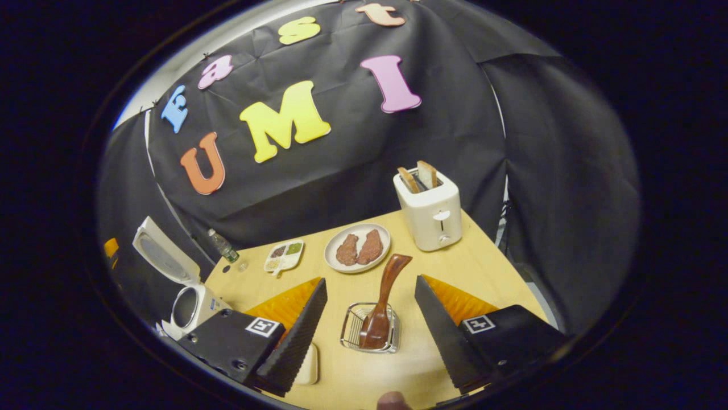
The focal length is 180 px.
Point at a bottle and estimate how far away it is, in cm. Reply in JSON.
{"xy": [220, 242], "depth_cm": 52.1}
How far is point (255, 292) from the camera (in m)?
0.46
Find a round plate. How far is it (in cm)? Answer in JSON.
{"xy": [360, 229], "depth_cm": 60.3}
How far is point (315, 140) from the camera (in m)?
0.65
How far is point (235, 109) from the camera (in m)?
0.54
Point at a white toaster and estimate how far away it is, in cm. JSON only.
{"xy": [430, 206], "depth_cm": 36.2}
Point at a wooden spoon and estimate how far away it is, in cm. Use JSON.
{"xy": [375, 326], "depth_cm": 21.1}
